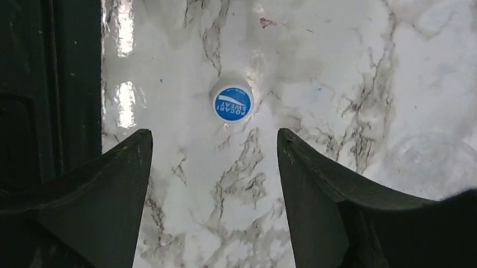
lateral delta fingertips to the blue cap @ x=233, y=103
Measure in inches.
right 0.4 inches
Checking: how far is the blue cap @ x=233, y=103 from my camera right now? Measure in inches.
around 8.7 inches
